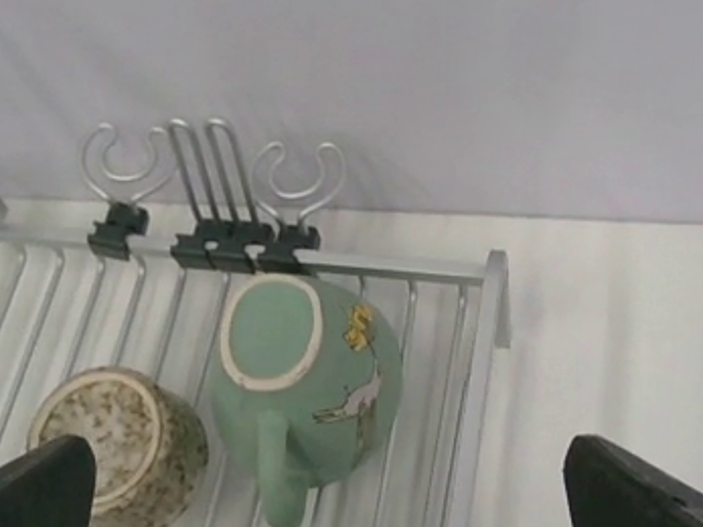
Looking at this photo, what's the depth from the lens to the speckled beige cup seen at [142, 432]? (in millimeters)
It's about 330 millimeters away.
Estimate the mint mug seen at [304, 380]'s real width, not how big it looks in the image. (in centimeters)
Roughly 8.5 centimeters.
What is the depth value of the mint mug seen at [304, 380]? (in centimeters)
30.3 centimeters or so.
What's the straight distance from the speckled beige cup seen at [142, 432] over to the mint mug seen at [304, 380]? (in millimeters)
My estimate is 78 millimeters.
